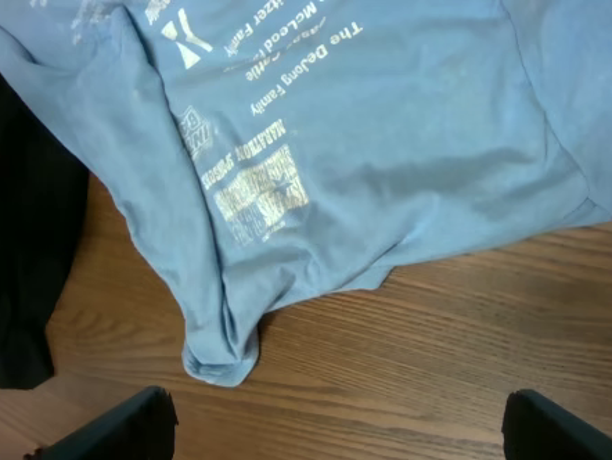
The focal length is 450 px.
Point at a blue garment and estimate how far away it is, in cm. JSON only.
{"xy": [324, 140], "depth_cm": 33.0}
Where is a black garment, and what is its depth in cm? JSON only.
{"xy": [24, 178], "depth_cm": 48.8}
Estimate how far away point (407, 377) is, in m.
0.32
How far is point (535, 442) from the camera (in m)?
0.08
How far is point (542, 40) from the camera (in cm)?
25.6
